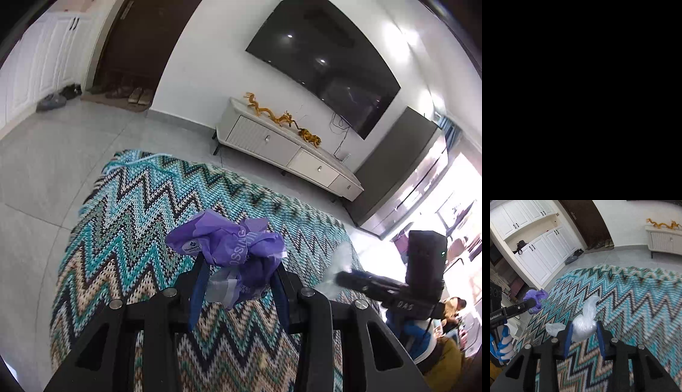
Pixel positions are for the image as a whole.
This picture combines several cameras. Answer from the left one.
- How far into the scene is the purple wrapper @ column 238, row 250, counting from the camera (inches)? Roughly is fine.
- 4 inches.
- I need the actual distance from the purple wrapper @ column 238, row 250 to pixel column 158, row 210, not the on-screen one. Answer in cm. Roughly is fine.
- 16 centimetres.
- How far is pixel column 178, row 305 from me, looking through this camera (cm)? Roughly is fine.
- 7 centimetres.
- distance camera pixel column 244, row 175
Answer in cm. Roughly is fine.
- 137 centimetres.
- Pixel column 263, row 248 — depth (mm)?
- 104 millimetres.
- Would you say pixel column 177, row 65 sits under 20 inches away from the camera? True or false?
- False.
